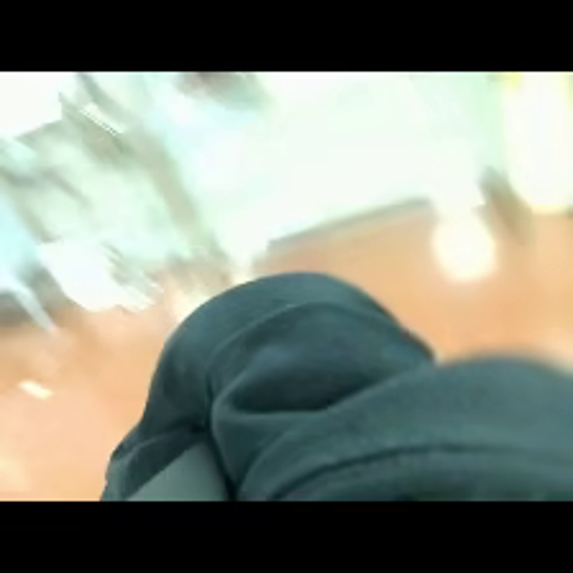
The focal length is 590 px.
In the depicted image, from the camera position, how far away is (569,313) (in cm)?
78.4
